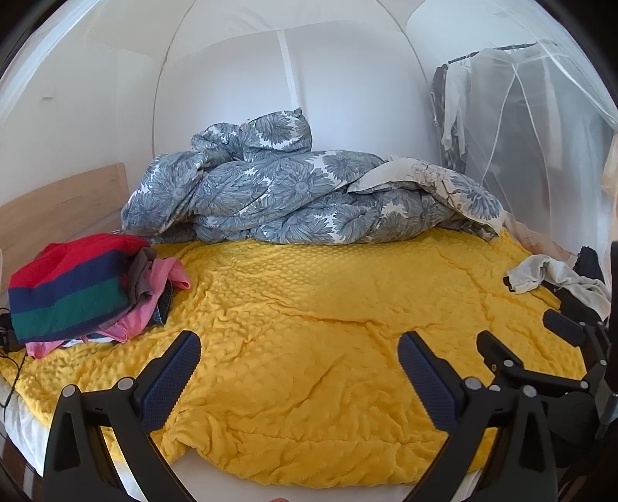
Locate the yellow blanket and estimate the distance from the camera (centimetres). (309, 309), 40.2 centimetres
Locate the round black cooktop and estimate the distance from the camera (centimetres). No round black cooktop visible.
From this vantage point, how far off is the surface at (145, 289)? About 32.3 centimetres.
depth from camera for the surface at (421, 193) About 61.9 centimetres.
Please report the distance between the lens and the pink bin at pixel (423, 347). Not visible.
